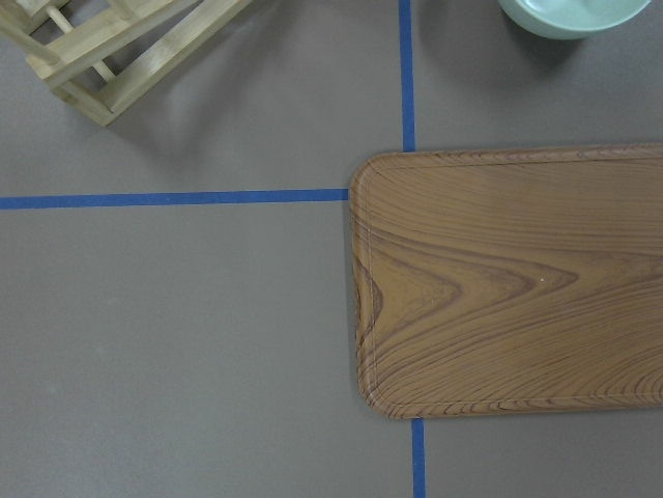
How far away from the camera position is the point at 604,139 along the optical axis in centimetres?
40.7

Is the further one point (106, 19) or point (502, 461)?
point (502, 461)

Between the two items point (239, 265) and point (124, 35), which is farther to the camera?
point (239, 265)

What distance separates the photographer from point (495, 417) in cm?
40.0

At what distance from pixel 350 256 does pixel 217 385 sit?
15.4cm

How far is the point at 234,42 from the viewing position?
1.332 feet

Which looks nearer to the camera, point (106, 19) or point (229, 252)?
point (106, 19)

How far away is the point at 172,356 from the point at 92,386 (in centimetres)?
7.1

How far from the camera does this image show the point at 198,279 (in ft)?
1.319

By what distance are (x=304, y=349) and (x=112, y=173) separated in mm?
217

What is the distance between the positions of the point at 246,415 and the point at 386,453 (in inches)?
4.76

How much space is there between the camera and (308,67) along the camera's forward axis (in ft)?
1.334

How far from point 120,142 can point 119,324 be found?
0.497 ft

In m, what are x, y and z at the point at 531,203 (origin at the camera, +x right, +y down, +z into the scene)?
(0.164, -0.039, 0.396)

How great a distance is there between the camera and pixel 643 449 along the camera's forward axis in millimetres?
399

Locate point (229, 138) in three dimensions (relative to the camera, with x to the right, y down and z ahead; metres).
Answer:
(-0.086, -0.095, 0.404)

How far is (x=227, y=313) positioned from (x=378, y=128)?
0.201m

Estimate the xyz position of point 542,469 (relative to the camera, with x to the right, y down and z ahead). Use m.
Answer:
(0.174, 0.180, 0.399)

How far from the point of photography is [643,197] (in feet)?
1.305

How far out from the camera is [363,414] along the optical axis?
0.400 meters

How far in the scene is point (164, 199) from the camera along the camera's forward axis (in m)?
0.403
